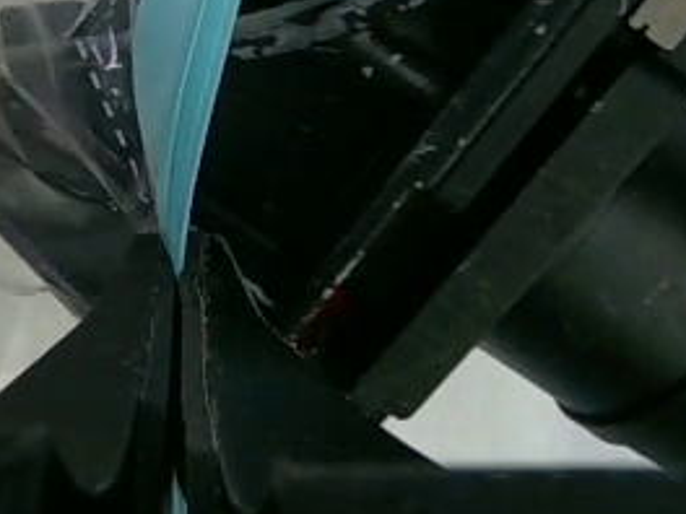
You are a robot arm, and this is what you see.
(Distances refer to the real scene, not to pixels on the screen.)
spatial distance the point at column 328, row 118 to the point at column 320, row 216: 16mm
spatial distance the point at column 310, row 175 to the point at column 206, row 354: 61mm
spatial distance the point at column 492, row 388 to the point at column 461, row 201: 330mm
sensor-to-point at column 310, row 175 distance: 156mm
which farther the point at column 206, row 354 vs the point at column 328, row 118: The point at column 328, row 118
